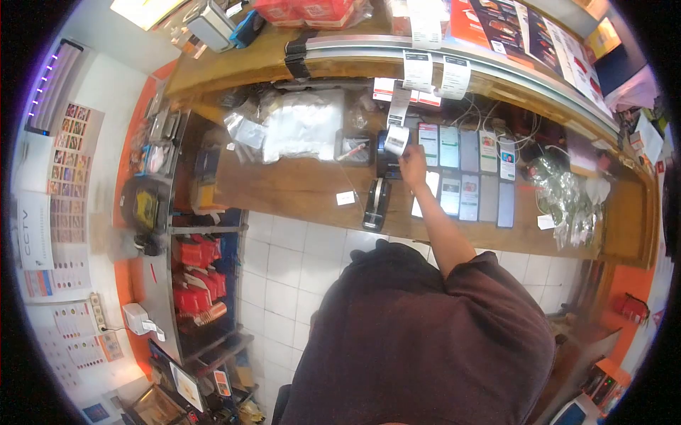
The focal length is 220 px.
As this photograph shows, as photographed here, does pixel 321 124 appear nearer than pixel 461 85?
No

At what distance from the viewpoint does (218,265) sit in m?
1.592

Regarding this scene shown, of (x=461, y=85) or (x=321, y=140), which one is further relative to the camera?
(x=321, y=140)

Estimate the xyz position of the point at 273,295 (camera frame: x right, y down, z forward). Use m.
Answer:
(-0.625, 0.760, 1.690)

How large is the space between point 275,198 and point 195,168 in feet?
4.540

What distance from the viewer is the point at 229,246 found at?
1621mm

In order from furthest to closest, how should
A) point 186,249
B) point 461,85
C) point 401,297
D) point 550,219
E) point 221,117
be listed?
point 186,249, point 221,117, point 550,219, point 461,85, point 401,297

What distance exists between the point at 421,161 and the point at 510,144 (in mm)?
433

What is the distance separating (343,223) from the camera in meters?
0.776

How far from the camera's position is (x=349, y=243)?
5.183 feet

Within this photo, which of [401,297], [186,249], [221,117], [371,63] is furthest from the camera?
[186,249]

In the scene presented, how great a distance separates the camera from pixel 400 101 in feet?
2.051

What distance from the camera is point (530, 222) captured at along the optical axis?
24.35 inches

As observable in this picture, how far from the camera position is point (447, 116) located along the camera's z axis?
664 millimetres

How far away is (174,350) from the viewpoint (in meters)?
0.900

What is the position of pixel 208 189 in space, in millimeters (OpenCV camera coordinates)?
(-1185, -151, 1607)

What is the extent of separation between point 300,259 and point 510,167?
1.523m

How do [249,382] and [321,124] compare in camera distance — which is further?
[249,382]

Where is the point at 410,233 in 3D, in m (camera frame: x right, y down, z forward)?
(0.210, 0.088, 0.695)

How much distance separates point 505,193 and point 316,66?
2.376 ft

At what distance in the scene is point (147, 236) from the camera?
2.943 feet

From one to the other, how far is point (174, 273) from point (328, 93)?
1.781 meters

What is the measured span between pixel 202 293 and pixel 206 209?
72.9 cm
